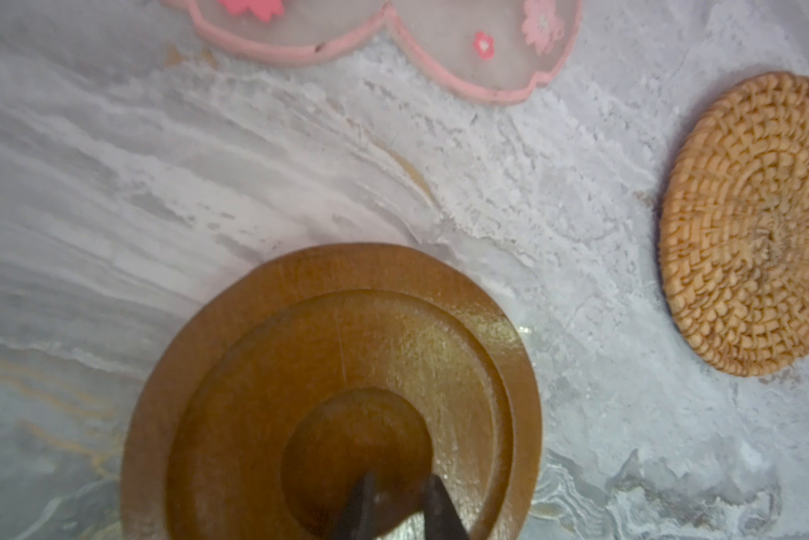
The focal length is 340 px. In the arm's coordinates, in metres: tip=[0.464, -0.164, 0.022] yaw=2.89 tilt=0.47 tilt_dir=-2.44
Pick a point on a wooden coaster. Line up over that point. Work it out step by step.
Wooden coaster: pixel (353, 363)
Spot straight below the gripper: (398, 488)
Error right in the picture ≈ -0.012 m
Error up in the picture ≈ 0.035 m
Picture right, in the arm's axes = (cos(yaw), sin(yaw)) = (cos(2.89), sin(2.89)) = (-0.969, 0.249)
Picture up, in the arm's axes = (-sin(yaw), cos(yaw)) = (-0.249, -0.969)
Move = error right × picture right + error up × picture up = -0.012 × (-0.969, 0.249) + 0.035 × (-0.249, -0.969) = (0.003, -0.037) m
Target = tip + move = (0.464, -0.164) + (0.003, -0.037) = (0.467, -0.201) m
Distance to move = √(0.003² + (-0.037)²) = 0.037 m
Lined up already (within 0.02 m)? 0.037 ≥ 0.02, so no
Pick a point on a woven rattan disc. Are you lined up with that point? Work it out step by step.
Woven rattan disc: pixel (762, 222)
Spot straight below the gripper: (398, 488)
Error right in the picture ≈ 0.146 m
Error up in the picture ≈ 0.074 m
Picture right, in the arm's axes = (cos(yaw), sin(yaw)) = (cos(2.89), sin(2.89)) = (-0.969, 0.249)
Picture up, in the arm's axes = (-sin(yaw), cos(yaw)) = (-0.249, -0.969)
Move = error right × picture right + error up × picture up = 0.146 × (-0.969, 0.249) + 0.074 × (-0.249, -0.969) = (-0.160, -0.035) m
Target = tip + move = (0.464, -0.164) + (-0.160, -0.035) = (0.304, -0.199) m
Distance to move = √((-0.160)² + (-0.035)²) = 0.164 m
Lined up (within 0.02 m)? 0.164 ≥ 0.02, so no
